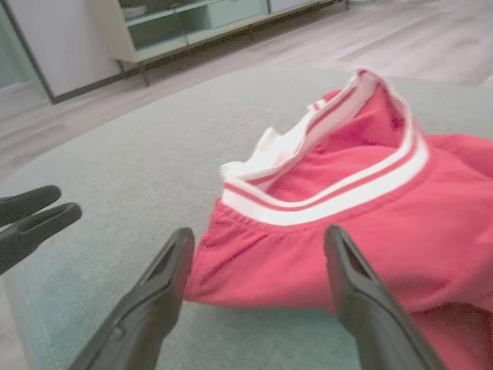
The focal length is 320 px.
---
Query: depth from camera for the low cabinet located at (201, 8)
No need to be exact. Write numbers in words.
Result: Two hundred four centimetres.
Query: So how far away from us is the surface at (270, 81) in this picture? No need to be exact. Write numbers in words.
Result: Forty-seven centimetres.
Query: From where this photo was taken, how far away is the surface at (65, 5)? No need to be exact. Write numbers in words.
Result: One hundred eighty-six centimetres.
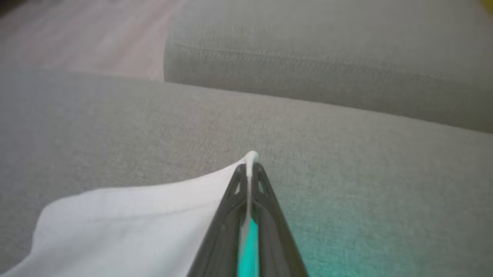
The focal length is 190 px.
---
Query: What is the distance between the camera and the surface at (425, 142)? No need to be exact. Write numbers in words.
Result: Thirteen centimetres.
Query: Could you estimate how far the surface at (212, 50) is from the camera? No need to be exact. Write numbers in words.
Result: Twenty-eight centimetres.
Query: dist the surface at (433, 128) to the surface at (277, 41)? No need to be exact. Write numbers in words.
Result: Twenty-one centimetres.
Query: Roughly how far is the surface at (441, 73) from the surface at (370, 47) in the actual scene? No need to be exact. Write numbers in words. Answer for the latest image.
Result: Nine centimetres.
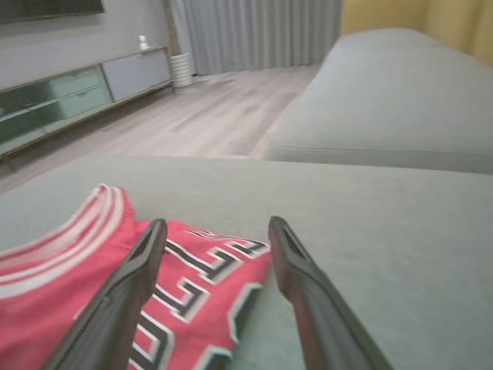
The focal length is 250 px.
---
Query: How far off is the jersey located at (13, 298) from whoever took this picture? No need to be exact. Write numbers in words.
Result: Sixteen centimetres.
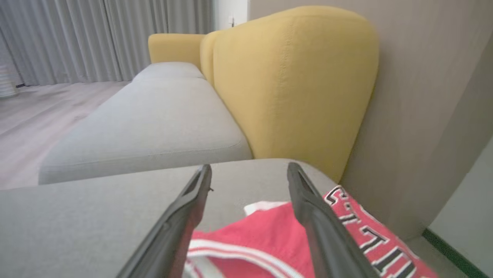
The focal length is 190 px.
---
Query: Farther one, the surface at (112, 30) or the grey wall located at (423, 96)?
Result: The surface at (112, 30).
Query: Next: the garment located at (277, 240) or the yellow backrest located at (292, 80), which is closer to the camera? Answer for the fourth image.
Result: The garment.
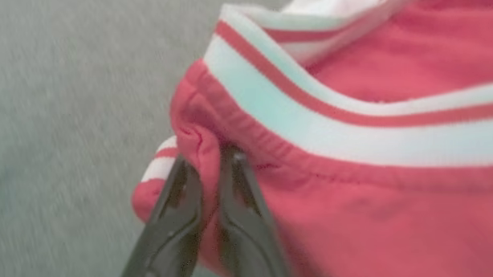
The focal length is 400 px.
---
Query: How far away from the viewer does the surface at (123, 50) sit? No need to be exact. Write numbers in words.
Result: Twenty centimetres.
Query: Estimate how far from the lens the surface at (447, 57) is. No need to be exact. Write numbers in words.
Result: Fourteen centimetres.
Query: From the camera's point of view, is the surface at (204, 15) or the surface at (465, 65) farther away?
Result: The surface at (204, 15).
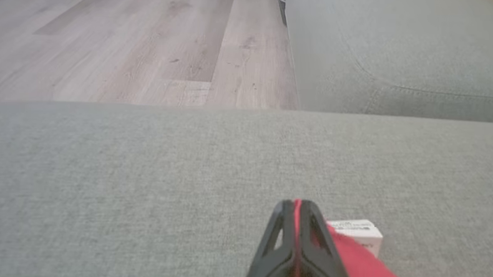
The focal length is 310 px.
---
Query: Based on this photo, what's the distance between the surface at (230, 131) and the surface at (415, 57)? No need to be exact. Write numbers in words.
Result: Thirty-six centimetres.
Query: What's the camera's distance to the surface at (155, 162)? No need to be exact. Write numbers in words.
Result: Twenty-one centimetres.
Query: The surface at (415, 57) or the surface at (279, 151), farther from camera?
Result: The surface at (415, 57).
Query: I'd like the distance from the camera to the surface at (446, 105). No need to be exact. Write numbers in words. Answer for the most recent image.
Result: Forty-one centimetres.
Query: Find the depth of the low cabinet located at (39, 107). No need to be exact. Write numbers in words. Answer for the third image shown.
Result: One hundred sixty-five centimetres.
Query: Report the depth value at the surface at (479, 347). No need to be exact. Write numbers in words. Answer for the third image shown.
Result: Fifteen centimetres.
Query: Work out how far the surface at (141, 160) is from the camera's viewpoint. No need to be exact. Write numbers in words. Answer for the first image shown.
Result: Thirty-four centimetres.
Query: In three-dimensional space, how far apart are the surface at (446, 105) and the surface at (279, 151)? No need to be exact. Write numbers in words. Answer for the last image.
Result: Thirty-three centimetres.
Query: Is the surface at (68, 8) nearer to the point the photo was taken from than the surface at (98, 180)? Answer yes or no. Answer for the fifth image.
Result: No.
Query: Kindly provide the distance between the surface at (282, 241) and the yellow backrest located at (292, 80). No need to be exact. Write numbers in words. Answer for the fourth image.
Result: Thirty-seven centimetres.
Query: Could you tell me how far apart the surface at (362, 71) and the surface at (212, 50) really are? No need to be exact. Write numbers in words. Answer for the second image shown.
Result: Twenty-one centimetres.
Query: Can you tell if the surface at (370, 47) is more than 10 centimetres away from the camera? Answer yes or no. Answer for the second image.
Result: Yes.
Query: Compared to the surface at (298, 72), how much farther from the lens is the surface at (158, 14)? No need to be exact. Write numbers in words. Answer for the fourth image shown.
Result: Two hundred twenty-four centimetres.
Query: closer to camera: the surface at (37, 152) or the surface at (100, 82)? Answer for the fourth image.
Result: The surface at (37, 152).
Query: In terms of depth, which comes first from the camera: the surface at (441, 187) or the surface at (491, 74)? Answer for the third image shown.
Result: The surface at (441, 187).
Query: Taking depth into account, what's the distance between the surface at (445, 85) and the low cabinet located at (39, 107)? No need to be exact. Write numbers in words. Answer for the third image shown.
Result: Two hundred nineteen centimetres.
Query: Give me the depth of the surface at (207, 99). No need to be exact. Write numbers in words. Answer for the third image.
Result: Two hundred forty-six centimetres.
